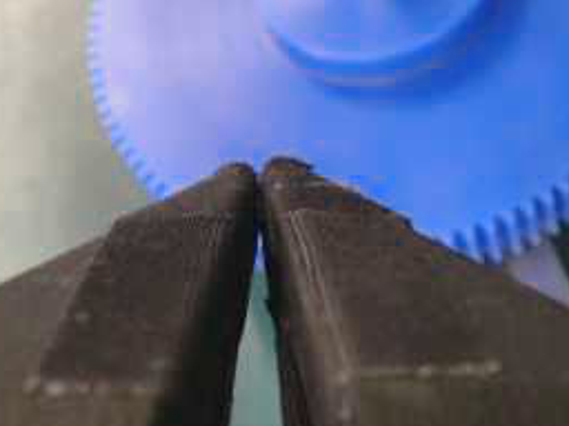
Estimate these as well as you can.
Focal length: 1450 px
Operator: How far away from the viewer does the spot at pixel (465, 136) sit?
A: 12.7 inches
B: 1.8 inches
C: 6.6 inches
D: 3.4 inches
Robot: A
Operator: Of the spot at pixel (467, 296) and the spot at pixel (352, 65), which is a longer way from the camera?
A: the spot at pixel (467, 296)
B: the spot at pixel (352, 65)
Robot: B
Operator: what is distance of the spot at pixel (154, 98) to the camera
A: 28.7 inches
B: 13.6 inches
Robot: B
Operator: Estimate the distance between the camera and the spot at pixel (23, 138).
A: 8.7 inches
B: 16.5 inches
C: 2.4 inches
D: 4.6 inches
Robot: B
